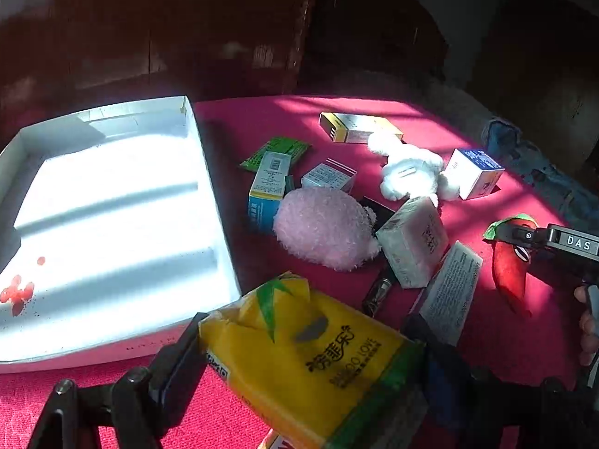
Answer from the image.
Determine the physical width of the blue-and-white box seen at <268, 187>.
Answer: approx. 2.5 centimeters
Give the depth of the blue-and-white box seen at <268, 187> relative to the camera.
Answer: approx. 20.8 centimeters
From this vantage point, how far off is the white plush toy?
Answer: approx. 25.9 centimeters
